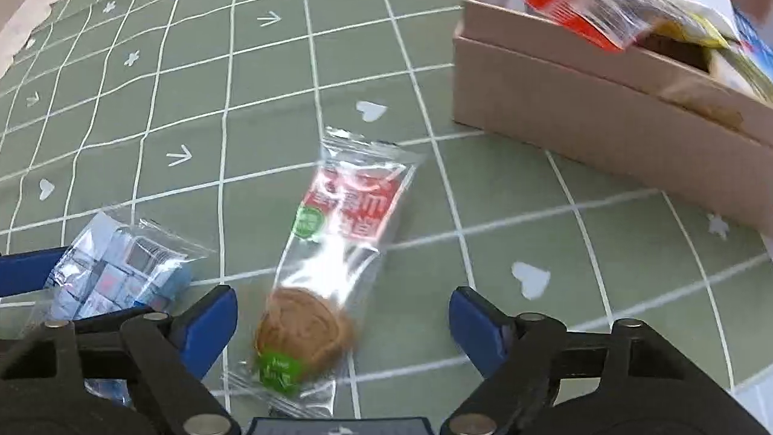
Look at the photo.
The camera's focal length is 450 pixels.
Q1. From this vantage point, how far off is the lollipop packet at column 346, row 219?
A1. The lollipop packet at column 346, row 219 lies at roughly 6.9in from the camera.

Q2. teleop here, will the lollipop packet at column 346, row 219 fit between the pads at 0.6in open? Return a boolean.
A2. False

